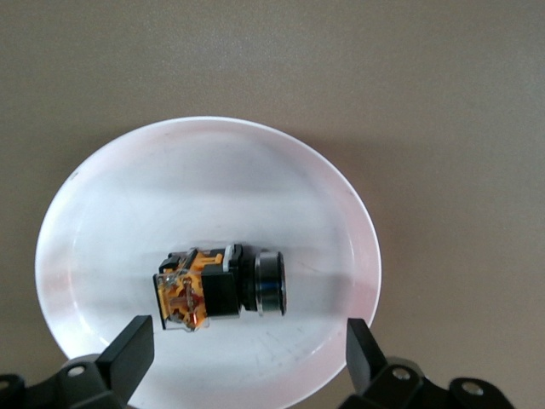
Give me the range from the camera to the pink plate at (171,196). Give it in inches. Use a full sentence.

In camera coordinates, the pink plate at (171,196) has a depth of 7.1 in.

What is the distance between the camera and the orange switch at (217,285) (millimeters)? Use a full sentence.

Relative to the camera, the orange switch at (217,285) sits at a depth of 168 mm.

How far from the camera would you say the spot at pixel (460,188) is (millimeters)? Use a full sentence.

The spot at pixel (460,188) appears at a camera distance of 193 mm.

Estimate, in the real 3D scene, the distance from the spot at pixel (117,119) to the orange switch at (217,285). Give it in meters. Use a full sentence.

The spot at pixel (117,119) and the orange switch at (217,285) are 0.100 m apart.

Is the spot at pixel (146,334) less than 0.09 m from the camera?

Nope.

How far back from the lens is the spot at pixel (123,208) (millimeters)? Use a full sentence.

The distance between the lens and the spot at pixel (123,208) is 178 mm.

